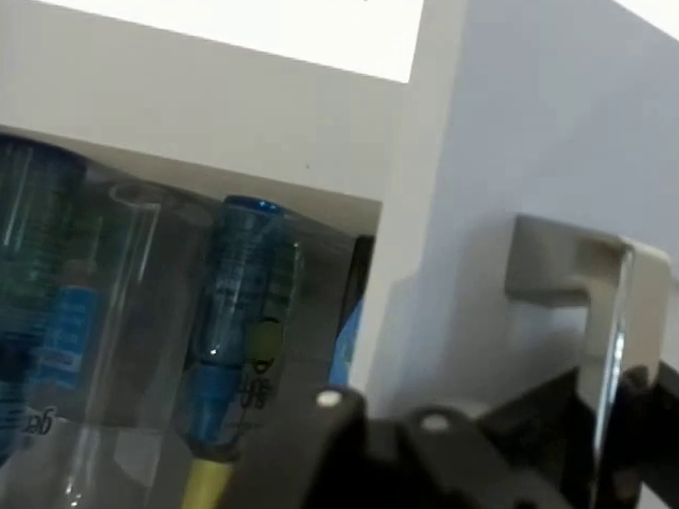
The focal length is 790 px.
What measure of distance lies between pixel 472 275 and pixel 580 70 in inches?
2.26

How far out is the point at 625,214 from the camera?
185 millimetres

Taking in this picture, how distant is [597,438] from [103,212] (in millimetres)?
360

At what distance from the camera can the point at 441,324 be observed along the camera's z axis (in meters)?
0.16

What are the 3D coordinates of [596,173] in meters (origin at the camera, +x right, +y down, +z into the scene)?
(0.061, -0.019, 0.182)

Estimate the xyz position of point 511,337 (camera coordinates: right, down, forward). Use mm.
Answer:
(38, 18, 171)

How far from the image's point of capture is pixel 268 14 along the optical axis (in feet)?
2.35

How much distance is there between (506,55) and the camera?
0.567ft

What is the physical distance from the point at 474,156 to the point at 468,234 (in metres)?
0.02

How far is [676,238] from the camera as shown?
0.19 m

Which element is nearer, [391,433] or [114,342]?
[391,433]

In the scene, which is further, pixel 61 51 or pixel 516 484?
pixel 61 51

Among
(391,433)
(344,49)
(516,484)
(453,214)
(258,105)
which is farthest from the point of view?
(344,49)

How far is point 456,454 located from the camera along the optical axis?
0.365 feet

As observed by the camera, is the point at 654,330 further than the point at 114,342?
No

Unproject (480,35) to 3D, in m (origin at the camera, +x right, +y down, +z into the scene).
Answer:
(0.031, -0.047, 0.170)

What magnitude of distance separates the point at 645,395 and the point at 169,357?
13.48 inches

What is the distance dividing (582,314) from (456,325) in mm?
34

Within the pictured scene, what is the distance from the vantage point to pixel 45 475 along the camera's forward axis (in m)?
0.41

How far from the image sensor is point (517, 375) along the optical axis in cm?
17.2

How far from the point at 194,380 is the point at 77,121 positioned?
0.14 metres

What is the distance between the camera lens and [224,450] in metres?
0.45

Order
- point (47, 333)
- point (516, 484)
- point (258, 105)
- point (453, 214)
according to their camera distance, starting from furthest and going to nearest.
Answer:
point (47, 333) → point (258, 105) → point (453, 214) → point (516, 484)
